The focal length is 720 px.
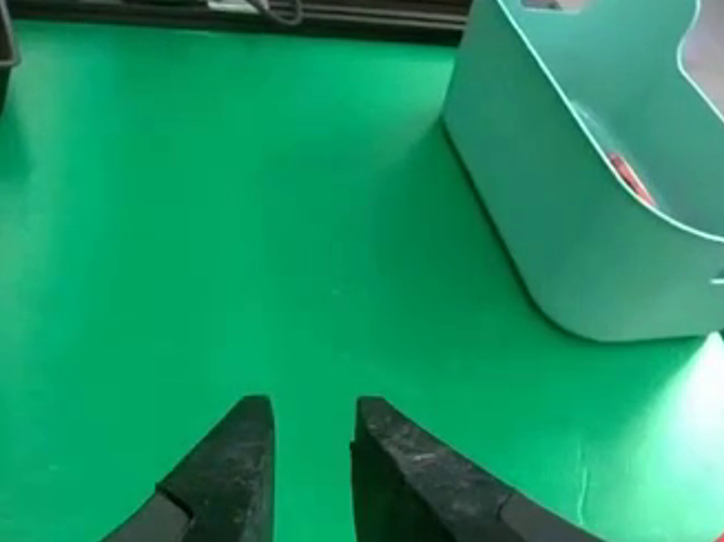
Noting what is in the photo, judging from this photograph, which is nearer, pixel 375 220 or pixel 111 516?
pixel 111 516

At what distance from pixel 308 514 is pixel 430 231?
0.743 feet

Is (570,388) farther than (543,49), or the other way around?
(543,49)

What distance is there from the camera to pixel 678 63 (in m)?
0.588

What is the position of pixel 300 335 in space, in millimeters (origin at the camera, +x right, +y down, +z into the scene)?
(-37, 37, 414)

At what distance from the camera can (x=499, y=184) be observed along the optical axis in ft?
1.670

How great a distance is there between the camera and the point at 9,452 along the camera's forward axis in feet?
1.041

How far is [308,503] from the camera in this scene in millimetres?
350

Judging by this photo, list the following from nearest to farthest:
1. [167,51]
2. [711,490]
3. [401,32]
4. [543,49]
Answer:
[711,490] → [167,51] → [543,49] → [401,32]

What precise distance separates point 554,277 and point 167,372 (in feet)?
0.786

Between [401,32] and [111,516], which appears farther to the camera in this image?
[401,32]

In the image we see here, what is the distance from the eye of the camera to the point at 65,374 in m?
0.352

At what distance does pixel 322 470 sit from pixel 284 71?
336 millimetres

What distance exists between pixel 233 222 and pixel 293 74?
0.574 ft

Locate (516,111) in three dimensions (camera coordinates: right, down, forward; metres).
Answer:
(0.095, -0.099, 0.478)

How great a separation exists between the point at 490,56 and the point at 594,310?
18.1cm

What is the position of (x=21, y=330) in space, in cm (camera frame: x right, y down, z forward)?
(-18.0, 3.1, 35.9)

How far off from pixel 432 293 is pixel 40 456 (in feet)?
0.840

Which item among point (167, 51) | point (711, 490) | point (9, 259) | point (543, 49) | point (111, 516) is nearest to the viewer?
point (111, 516)

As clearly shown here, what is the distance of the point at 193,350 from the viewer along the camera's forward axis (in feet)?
1.263

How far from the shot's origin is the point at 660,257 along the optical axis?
15.74 inches

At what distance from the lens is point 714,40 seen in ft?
9.491

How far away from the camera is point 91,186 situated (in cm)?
43.9
